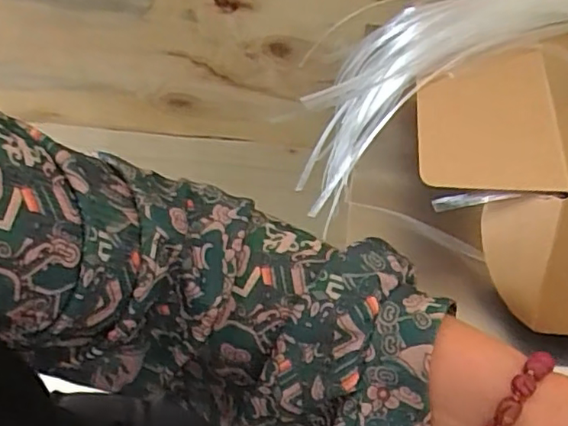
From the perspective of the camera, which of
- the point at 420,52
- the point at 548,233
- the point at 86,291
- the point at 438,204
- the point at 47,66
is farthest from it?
the point at 47,66

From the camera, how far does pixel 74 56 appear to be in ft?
2.012

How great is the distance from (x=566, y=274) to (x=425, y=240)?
102 mm

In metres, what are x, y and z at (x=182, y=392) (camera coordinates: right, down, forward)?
(-0.065, 0.117, 0.387)

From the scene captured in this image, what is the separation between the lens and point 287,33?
0.558 metres

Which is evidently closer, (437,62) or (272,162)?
(437,62)

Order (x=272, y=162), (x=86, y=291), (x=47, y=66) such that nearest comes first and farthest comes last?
(x=86, y=291) → (x=47, y=66) → (x=272, y=162)

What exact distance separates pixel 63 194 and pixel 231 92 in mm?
392

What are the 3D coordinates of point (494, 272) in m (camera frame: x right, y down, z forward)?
(0.129, 0.037, 0.353)

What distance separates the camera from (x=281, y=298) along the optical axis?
0.986 feet

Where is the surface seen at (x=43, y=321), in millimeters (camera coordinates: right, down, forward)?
(-100, 46, 258)

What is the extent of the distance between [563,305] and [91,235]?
0.818 ft

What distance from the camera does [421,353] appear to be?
0.267 metres

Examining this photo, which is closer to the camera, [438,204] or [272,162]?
[438,204]

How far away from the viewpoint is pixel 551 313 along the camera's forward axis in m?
0.324

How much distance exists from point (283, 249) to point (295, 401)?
78 millimetres

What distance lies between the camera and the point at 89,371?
351mm

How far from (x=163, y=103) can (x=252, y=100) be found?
0.316ft

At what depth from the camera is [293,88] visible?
606 millimetres

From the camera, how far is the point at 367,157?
0.463m

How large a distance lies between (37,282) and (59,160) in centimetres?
5.4

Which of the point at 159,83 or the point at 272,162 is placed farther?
the point at 272,162

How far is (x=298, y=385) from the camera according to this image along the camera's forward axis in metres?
0.292
